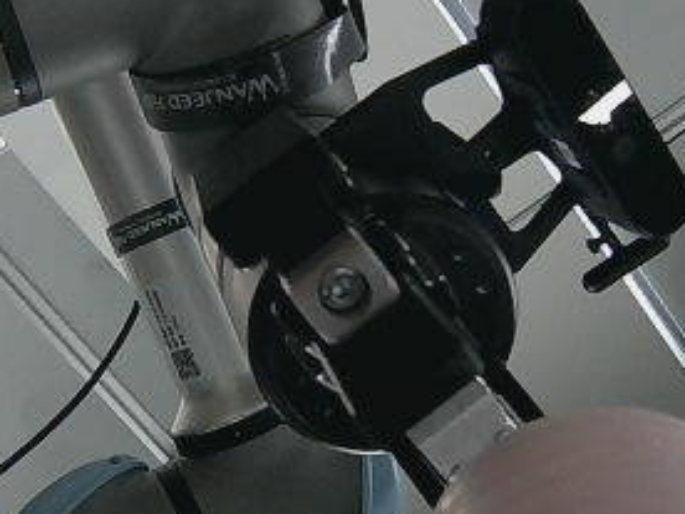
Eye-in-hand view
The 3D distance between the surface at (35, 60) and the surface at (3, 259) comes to 106.0 centimeters.
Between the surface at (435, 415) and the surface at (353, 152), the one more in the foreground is the surface at (435, 415).
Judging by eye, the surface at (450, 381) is 28.7 centimeters from the camera.
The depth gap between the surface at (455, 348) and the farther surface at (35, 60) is 10.8 centimeters.
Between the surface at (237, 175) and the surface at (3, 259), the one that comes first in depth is the surface at (237, 175).
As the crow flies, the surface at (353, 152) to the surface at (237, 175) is 6.5 centimeters.
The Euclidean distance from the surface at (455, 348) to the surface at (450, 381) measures 0.8 centimeters.
